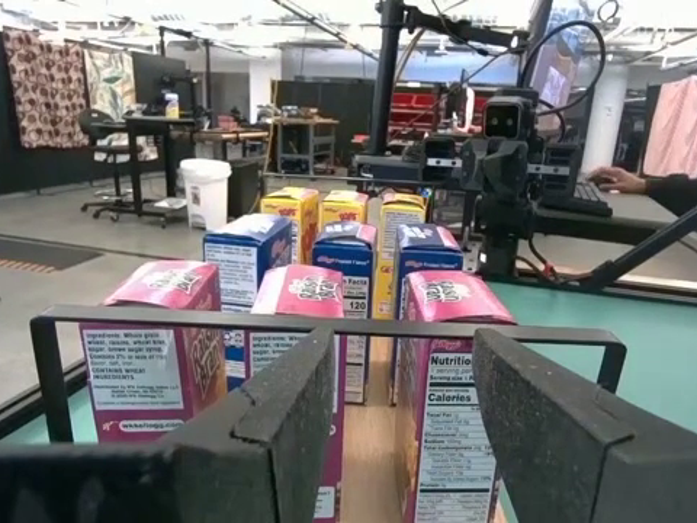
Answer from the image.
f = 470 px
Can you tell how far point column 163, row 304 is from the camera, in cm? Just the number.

20.0

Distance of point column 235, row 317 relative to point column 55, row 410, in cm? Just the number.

7.7

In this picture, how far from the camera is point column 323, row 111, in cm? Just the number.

521.9

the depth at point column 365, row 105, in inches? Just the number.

203.9

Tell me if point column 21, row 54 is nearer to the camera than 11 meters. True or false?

true

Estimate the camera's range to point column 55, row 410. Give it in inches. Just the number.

6.9

